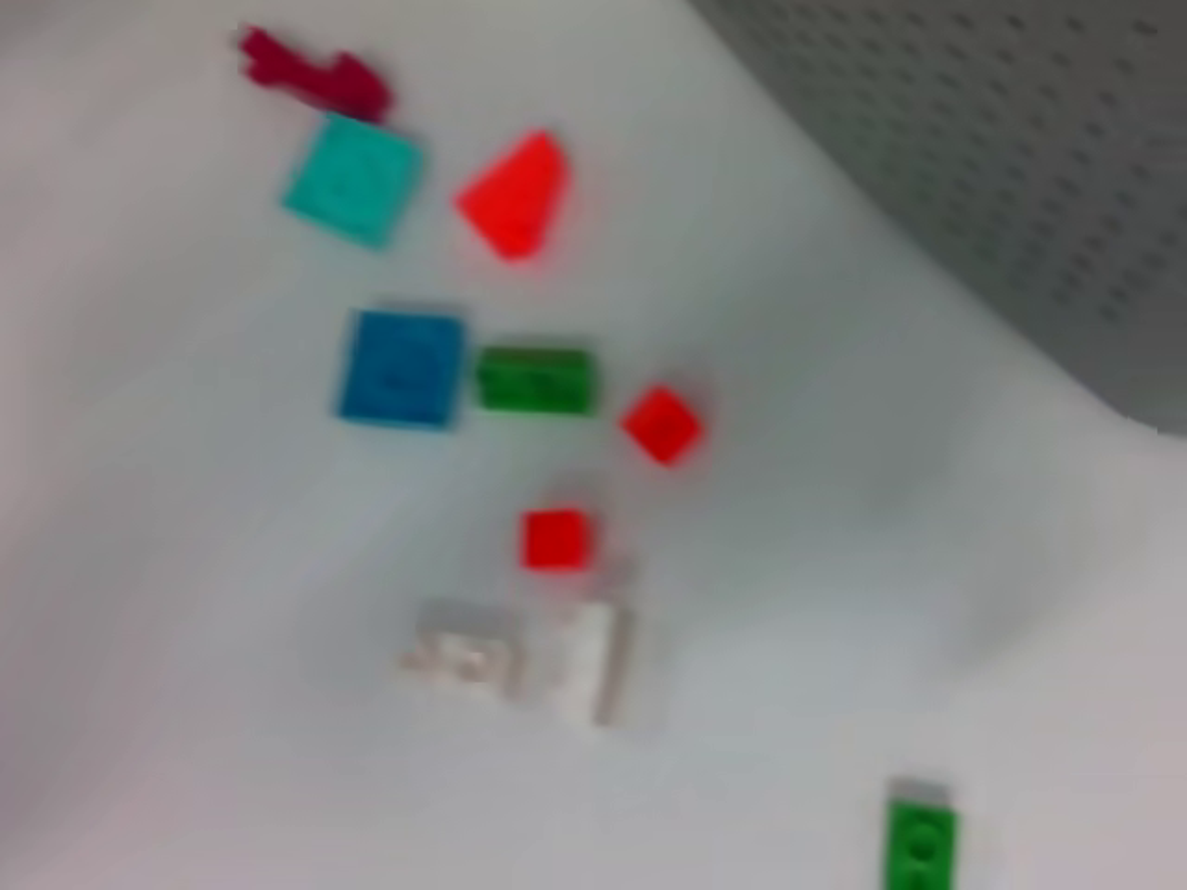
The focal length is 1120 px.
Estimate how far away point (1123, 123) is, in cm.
18.0
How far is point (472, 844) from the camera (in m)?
0.29
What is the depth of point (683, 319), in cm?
30.9
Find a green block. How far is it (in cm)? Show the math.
Pixel: (918, 844)
Edges: (888, 844), (954, 849)
Apparent size = √((954 - 888)² + (849 - 844)²) = 66 px
Real size ≈ 1.5 cm
Distance = focal length · real size / apparent size = 1120 · 1.5 / 66 = 25.5 cm
